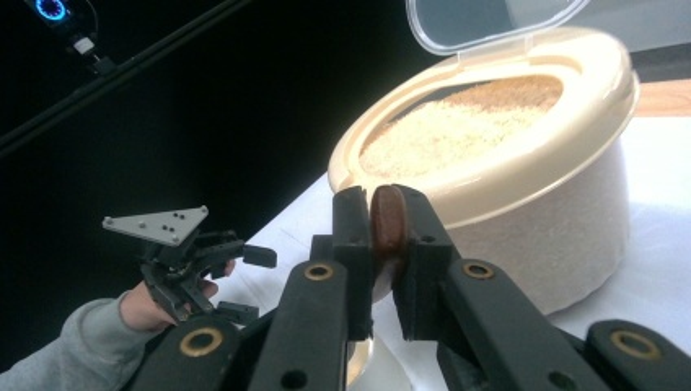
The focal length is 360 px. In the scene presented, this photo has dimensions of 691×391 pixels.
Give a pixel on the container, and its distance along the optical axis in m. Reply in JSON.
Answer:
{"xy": [520, 186], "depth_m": 0.168}

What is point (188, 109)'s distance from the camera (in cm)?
108.9

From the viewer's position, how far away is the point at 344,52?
4.383 feet

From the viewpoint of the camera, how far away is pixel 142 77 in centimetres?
101.0

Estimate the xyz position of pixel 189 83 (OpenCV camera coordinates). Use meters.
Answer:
(-0.474, -0.340, 1.078)

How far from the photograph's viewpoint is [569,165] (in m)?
0.166

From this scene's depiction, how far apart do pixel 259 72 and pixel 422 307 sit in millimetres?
1225

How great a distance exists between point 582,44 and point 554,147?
94 mm

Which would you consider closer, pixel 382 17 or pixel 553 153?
pixel 553 153

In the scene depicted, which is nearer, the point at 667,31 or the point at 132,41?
the point at 132,41

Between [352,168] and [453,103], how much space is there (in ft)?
0.350

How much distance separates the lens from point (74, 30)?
36.38 inches

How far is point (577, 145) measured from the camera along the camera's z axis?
16.6 centimetres

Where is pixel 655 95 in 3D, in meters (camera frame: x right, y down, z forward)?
(0.354, -0.113, 0.400)

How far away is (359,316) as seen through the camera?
8.1 centimetres

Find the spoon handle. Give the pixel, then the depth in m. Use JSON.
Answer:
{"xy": [390, 222], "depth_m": 0.087}

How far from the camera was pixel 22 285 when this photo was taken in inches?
37.31

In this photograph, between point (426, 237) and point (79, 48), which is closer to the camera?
point (426, 237)

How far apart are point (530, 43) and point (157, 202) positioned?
43.68 inches
